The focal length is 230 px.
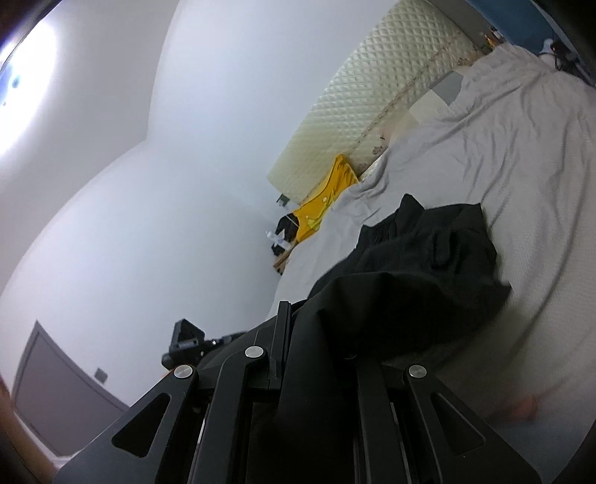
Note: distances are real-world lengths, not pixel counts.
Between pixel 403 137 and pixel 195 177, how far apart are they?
1843mm

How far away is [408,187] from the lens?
2.255 ft

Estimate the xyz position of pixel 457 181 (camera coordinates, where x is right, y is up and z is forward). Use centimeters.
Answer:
(41.4, 17.3, 46.4)

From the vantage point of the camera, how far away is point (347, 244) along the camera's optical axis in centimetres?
85.4

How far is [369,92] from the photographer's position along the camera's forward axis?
3.264ft

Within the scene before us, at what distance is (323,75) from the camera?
3.503 ft

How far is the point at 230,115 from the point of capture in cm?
148.0

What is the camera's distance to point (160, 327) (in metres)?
1.286

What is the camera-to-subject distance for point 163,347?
1239 millimetres

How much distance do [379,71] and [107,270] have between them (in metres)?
2.125

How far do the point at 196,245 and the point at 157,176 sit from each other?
80.7 centimetres

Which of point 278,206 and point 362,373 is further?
point 278,206

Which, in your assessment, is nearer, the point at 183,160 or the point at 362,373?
the point at 362,373

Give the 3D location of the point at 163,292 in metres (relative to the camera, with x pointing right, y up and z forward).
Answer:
(-0.932, -0.312, 1.399)

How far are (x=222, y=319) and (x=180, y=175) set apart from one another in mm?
1376

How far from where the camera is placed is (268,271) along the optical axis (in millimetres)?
1908

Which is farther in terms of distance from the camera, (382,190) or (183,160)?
(183,160)
